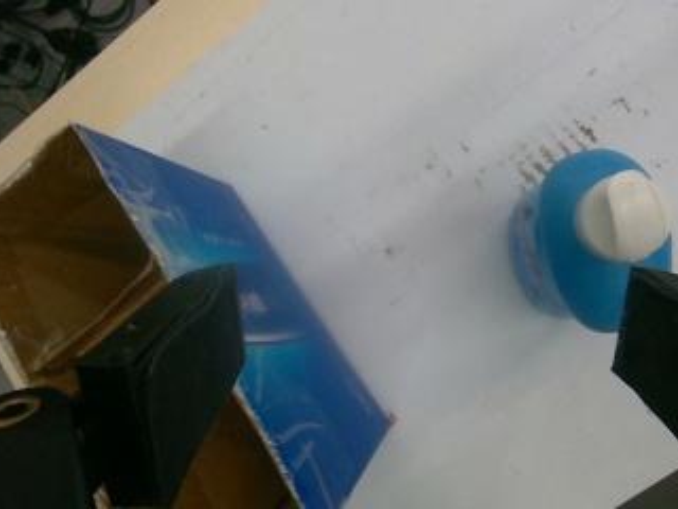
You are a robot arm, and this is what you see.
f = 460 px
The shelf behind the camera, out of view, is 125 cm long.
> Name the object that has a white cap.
A blue bottle
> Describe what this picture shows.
A gripper's black fingers are over a white, marked surface with an open blue cardboard box on the left and a blue bottle with a white cap on the right.
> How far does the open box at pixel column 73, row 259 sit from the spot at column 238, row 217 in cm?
12
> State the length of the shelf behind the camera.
The shelf behind the camera is 125 cm long.
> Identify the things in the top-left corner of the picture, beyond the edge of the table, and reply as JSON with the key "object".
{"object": "black cables"}
